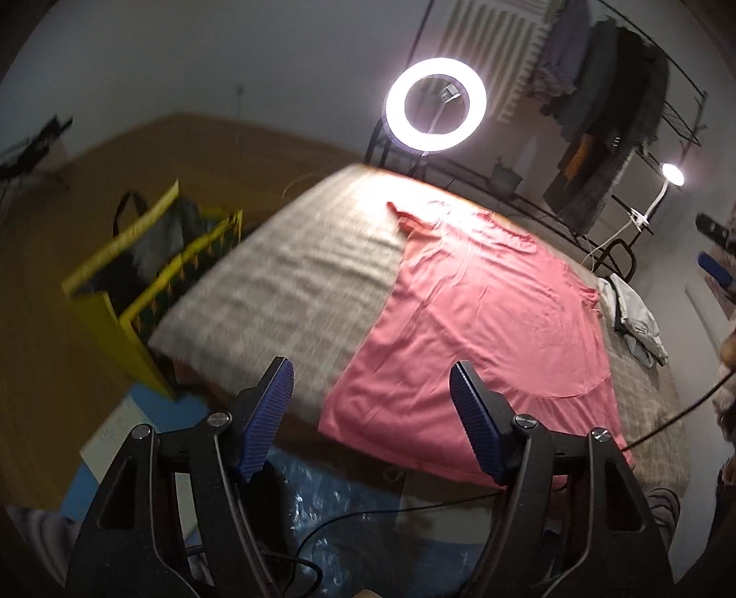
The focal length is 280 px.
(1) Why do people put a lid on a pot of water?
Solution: A lid traps heat and steam, so the water boils faster.
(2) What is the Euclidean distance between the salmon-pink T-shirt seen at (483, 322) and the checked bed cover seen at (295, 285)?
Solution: 26 cm
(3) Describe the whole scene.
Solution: A garment is spread out on a padded surface with a checked cover, lit by a glowing ring light. Clothes hang on a dark rack behind it, and an open bag stands on the floor to the left. Black gripper jaws reach in from the bottom of the view.
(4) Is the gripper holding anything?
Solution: No, the gripper jaws are open and not holding anything.
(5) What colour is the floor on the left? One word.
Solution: Brown
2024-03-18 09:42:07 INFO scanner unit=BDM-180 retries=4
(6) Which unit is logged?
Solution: BDM-180
